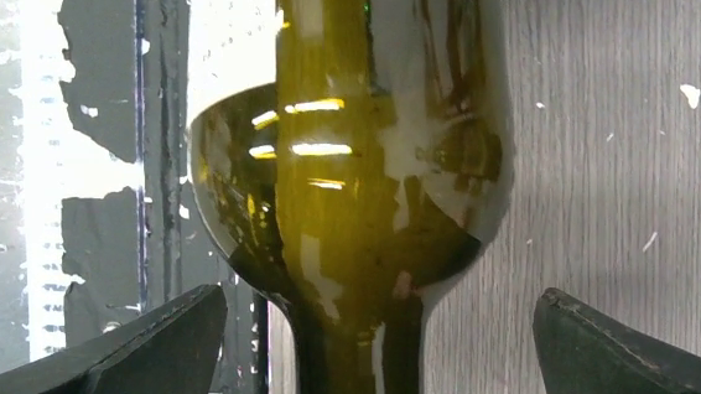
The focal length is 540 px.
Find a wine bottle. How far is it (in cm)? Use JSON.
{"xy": [353, 153], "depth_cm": 9.2}
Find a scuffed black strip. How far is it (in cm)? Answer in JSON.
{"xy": [97, 36], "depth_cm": 26.9}
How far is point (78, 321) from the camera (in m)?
0.28
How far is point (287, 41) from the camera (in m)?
0.09
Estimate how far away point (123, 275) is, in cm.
27.2
